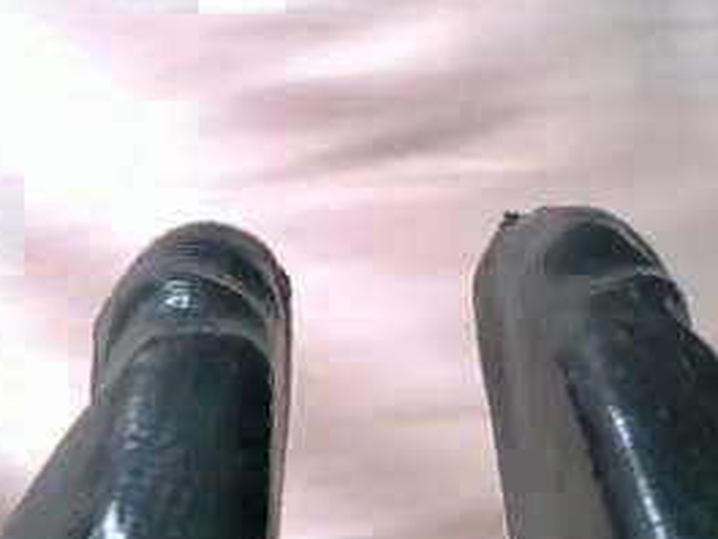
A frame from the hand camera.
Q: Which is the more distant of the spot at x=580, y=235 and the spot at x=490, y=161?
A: the spot at x=490, y=161
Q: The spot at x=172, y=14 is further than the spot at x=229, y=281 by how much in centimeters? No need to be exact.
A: 17 cm
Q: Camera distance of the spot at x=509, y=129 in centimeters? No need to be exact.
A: 24 cm
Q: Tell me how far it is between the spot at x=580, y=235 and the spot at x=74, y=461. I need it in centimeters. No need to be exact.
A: 5 cm
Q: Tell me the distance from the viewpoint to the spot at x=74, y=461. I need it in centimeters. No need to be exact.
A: 7 cm
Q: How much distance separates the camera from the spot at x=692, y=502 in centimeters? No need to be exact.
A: 6 cm
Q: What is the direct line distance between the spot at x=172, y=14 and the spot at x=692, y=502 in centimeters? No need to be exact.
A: 22 cm
